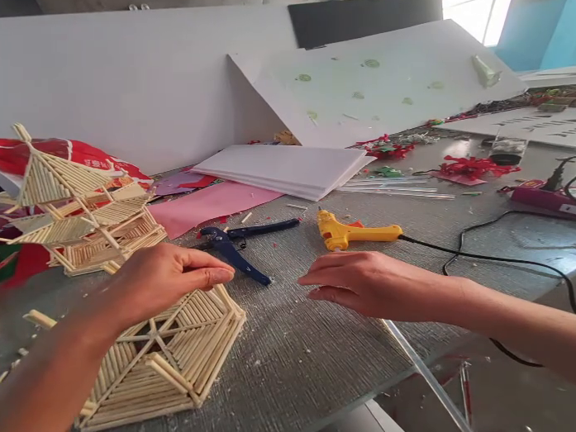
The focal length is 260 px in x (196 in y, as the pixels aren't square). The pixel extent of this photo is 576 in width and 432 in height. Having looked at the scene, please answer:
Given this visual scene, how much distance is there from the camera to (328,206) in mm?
518

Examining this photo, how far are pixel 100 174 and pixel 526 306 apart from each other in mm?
529

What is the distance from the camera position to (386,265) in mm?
240

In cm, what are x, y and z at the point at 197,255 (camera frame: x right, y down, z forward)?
(-8.1, 4.6, 22.7)

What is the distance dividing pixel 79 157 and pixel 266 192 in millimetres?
413

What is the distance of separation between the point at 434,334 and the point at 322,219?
0.762 ft

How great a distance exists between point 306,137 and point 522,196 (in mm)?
561

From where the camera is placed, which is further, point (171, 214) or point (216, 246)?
point (171, 214)

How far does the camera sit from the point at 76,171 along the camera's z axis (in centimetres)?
35.7

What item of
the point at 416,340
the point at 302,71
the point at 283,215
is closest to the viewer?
the point at 416,340

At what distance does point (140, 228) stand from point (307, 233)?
1.118 feet

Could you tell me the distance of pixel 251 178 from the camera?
2.268ft

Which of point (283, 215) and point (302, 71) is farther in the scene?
point (302, 71)

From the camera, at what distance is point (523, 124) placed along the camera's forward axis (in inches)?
31.83

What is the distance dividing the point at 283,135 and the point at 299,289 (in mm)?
788

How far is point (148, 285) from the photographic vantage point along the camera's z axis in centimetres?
18.2

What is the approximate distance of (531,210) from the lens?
0.43 meters

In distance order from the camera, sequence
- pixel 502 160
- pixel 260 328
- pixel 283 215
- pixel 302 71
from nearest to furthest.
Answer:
pixel 260 328 < pixel 283 215 < pixel 502 160 < pixel 302 71

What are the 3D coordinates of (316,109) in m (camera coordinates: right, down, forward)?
(0.092, -0.475, 0.855)

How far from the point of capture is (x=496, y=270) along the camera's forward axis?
33.3cm

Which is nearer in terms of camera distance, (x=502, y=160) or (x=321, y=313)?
(x=321, y=313)

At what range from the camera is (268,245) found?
0.42 meters

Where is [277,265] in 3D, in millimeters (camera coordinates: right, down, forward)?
(-17, 92, 378)
